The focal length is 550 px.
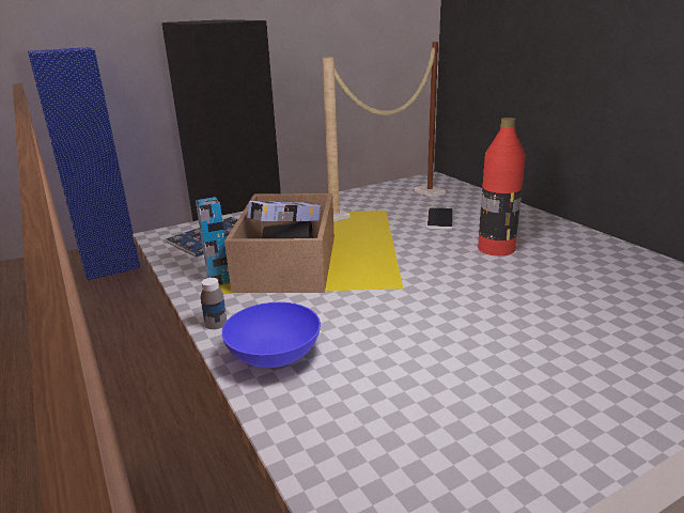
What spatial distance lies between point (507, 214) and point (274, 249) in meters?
0.536

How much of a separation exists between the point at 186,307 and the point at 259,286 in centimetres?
15.3

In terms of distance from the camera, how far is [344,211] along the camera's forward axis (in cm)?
160.4

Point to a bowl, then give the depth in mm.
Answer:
(271,333), 1003 mm

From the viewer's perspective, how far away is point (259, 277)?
114.9 cm

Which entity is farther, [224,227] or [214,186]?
[214,186]

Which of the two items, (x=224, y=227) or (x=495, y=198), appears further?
(x=224, y=227)

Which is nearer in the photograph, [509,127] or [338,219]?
[509,127]

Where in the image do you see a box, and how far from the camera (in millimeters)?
[283, 211], 1214 millimeters

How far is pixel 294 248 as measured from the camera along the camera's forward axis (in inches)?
43.96

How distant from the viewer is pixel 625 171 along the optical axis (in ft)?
4.274

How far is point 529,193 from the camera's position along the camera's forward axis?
1.583 meters

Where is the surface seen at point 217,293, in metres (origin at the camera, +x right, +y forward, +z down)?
(-0.231, 1.018, 0.068)

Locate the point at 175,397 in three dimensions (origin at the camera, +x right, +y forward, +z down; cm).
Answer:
(-63.9, 210.8, 54.0)

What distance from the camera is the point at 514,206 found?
1.245 m

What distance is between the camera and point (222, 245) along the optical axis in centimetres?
117.0

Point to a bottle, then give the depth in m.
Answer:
(501, 192), 1.227 m

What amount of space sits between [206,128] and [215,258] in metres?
1.511

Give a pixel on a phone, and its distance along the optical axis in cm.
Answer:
(439,218), 150.2 cm

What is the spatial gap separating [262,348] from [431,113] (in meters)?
0.961

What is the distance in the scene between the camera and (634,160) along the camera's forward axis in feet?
4.191
